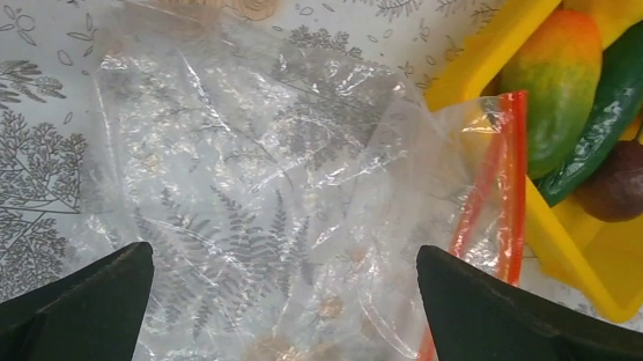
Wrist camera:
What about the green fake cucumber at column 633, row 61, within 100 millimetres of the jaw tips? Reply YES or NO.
NO.
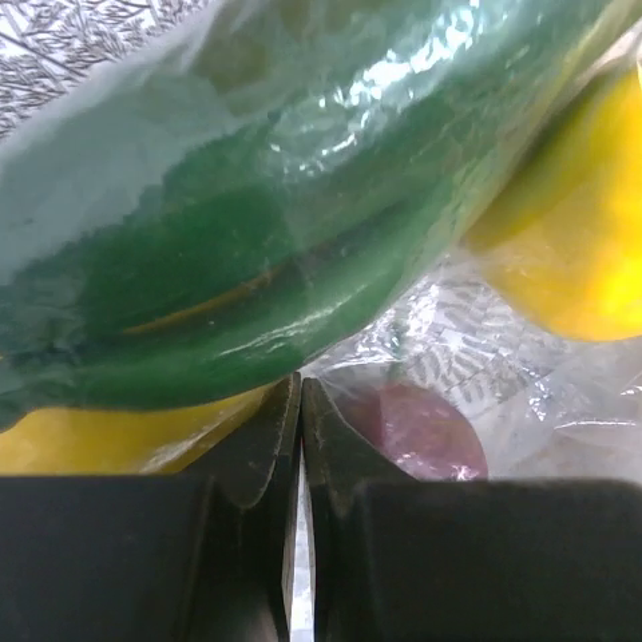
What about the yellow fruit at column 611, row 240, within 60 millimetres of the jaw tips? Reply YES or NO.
NO.
